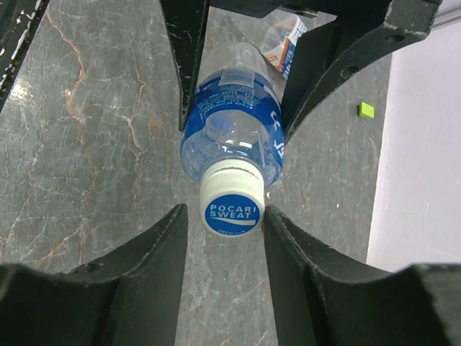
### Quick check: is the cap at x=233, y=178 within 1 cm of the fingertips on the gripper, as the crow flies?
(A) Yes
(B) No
B

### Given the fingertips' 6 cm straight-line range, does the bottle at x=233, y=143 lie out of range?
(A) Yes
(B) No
B

